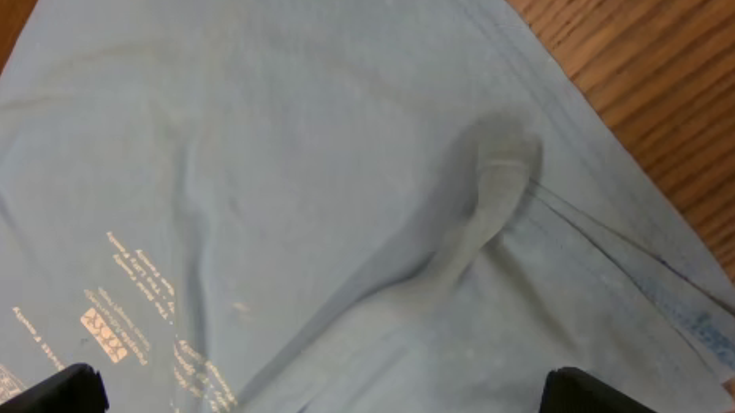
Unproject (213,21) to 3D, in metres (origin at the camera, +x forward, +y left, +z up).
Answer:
(0.263, 0.081, 0.098)

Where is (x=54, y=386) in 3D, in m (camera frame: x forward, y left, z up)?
(0.076, 0.049, -0.028)

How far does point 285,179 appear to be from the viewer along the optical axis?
0.267m

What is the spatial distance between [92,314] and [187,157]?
142 mm

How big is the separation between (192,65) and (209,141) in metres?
0.042

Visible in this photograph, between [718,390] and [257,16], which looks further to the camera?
[257,16]

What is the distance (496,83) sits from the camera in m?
0.225

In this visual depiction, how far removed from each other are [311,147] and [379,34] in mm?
64

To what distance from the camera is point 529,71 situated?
0.220 metres

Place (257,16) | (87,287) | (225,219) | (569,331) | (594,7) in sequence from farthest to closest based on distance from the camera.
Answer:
(87,287) > (225,219) > (257,16) > (569,331) > (594,7)

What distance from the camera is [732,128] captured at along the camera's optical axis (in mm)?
202

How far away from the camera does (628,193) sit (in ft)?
0.712

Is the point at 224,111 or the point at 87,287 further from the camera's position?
the point at 87,287

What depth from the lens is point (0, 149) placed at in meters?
0.333

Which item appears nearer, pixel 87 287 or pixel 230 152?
pixel 230 152

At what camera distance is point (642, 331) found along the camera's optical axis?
0.730ft

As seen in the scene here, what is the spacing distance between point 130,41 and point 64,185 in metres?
0.110

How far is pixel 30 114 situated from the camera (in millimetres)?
318

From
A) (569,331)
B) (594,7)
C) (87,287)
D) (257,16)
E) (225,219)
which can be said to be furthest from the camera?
(87,287)

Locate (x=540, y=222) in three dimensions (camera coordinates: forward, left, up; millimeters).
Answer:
(229, -74, -7)

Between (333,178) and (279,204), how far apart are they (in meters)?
0.035

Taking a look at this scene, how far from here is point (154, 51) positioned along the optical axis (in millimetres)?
278

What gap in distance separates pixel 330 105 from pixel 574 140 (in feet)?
0.362
